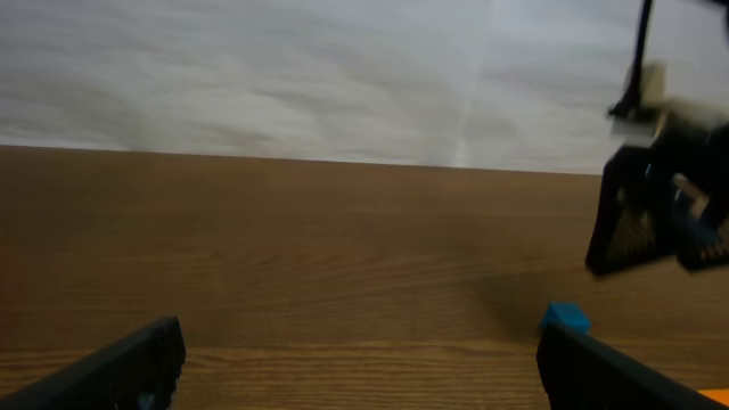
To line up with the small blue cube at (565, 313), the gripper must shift right.
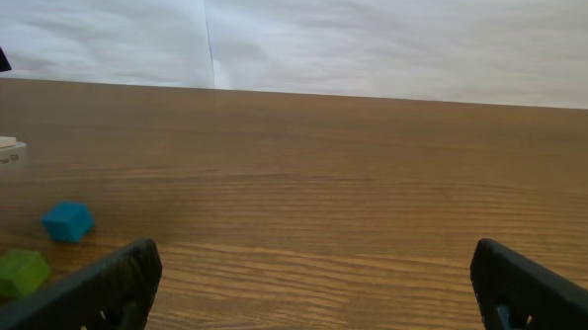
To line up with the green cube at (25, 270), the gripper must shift left.
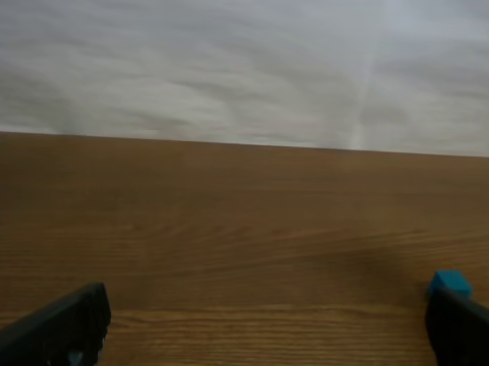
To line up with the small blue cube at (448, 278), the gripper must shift right.
